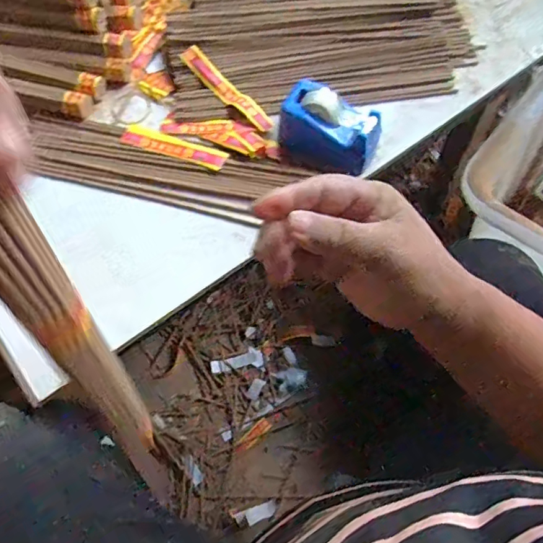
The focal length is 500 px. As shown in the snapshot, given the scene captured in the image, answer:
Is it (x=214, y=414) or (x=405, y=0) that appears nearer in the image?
(x=405, y=0)

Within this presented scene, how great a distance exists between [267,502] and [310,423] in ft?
0.452

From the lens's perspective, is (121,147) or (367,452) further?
(367,452)

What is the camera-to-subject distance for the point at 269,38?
0.591 m

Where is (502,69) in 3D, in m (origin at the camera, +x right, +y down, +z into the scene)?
(0.261, -0.229, 0.561)

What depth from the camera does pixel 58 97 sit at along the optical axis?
52.6 cm

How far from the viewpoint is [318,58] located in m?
0.590

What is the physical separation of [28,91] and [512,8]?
0.582m

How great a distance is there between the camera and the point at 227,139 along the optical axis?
520mm

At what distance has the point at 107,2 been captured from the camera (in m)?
0.554

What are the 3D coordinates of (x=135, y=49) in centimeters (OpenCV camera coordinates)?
(-16.1, -26.2, 58.6)

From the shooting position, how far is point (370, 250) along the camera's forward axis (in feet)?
0.850

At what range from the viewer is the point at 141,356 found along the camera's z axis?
0.867m

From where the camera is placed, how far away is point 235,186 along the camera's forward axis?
0.500 meters

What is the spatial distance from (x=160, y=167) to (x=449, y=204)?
61.0 centimetres

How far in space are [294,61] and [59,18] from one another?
0.862ft

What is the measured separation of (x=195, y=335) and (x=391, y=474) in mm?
395

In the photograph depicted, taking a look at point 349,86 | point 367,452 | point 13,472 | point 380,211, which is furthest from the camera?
point 367,452

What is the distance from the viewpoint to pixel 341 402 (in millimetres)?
812

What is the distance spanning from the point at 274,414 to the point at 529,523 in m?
0.634

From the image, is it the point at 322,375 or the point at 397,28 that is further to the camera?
the point at 322,375

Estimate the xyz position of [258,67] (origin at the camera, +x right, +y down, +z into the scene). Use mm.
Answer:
(-16, -240, 584)

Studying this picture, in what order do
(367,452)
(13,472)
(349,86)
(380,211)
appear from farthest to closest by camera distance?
(367,452) > (349,86) > (13,472) > (380,211)
